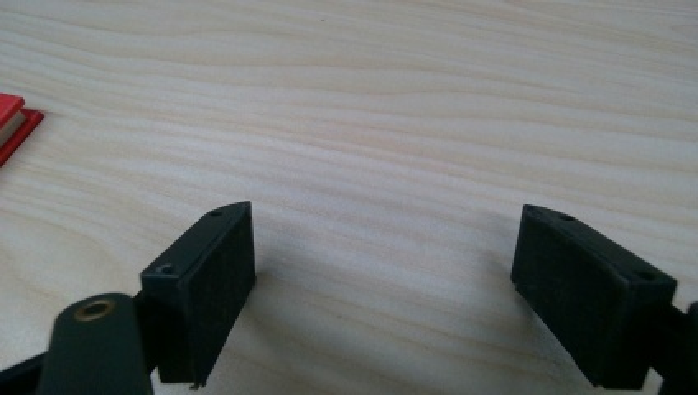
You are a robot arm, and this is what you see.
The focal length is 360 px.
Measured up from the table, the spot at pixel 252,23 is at 0.0 inches.
